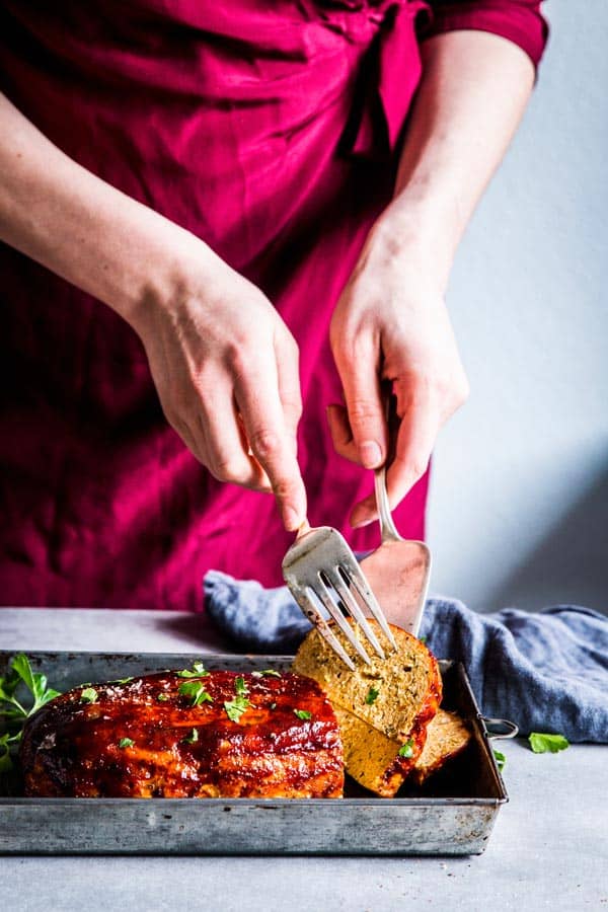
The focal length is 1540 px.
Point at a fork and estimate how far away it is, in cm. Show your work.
Position in the image: (333, 590)
Opposite edges: (299, 529), (370, 664)
Size in the image = √((370 − 299)² + (664 − 529)²) = 153 px
True size ≈ 9.4 cm
Depth = focal length × true size ÷ size in the image = 1540 × 9.4 ÷ 153 = 94.6 cm
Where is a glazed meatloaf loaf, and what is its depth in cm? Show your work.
Position in the image: (187, 737)
Opposite edges: (23, 743), (336, 734)
Size in the image = √((336 − 23)² + (743 − 734)²) = 313 px
True size ≈ 17.2 cm
Depth = focal length × true size ÷ size in the image = 1540 × 17.2 ÷ 313 = 84.6 cm
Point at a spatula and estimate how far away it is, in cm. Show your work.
Position in the image: (397, 558)
Opposite edges: (387, 396), (405, 629)
Size in the image = √((405 − 387)² + (629 − 396)²) = 234 px
True size ≈ 15.1 cm
Depth = focal length × true size ÷ size in the image = 1540 × 15.1 ÷ 234 = 99.4 cm
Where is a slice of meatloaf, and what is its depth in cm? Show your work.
Position in the image: (378, 704)
Opposite edges: (354, 625), (402, 781)
Size in the image = √((402 − 354)² + (781 − 625)²) = 163 px
True size ≈ 9.6 cm
Depth = focal length × true size ÷ size in the image = 1540 × 9.6 ÷ 163 = 90.7 cm
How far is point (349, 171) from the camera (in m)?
1.255
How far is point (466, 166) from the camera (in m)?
1.138
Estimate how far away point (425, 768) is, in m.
0.885
